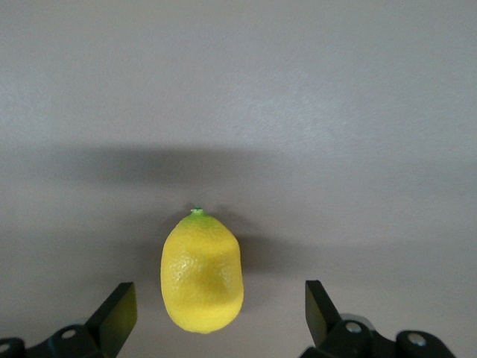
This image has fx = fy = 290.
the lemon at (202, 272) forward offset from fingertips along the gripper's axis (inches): 1
